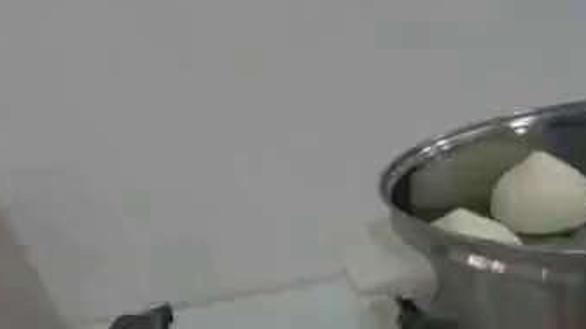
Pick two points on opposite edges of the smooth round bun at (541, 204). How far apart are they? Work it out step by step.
True size ≈ 6.2 cm
Edges: (527, 233), (563, 161)
Size in the image = √((563 - 527)² + (233 - 161)²) = 80 px
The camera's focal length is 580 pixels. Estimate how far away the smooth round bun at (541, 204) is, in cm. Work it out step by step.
Distance = focal length × true size / size in the image = 580 × 6.2 / 80 = 45.0 cm
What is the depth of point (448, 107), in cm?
71.1
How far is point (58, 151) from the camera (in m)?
0.749
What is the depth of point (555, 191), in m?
0.424
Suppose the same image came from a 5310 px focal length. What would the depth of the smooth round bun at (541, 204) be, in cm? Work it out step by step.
Distance = focal length × true size / size in the image = 5310 × 6.2 / 80 = 411.5 cm
